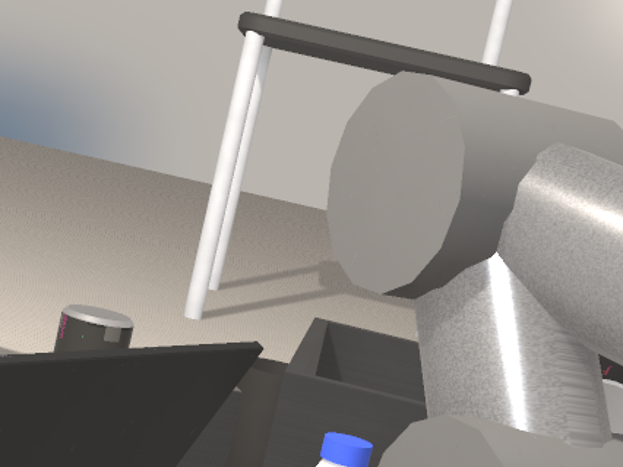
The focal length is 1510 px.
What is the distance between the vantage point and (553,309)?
26.68 inches

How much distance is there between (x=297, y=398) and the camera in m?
0.99

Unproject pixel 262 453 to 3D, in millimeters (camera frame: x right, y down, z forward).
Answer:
(-43, 195, 1339)

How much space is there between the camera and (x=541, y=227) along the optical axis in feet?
2.21

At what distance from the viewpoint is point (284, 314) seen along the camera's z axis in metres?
2.54

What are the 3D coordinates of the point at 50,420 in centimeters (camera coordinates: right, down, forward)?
(-14.9, 10.7, 85.4)

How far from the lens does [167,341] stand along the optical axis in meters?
2.01

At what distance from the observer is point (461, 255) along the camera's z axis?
0.68 m

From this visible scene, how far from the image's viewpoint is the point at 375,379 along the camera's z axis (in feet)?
4.20

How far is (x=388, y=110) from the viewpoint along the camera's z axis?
2.376 ft

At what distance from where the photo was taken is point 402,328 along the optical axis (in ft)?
8.90
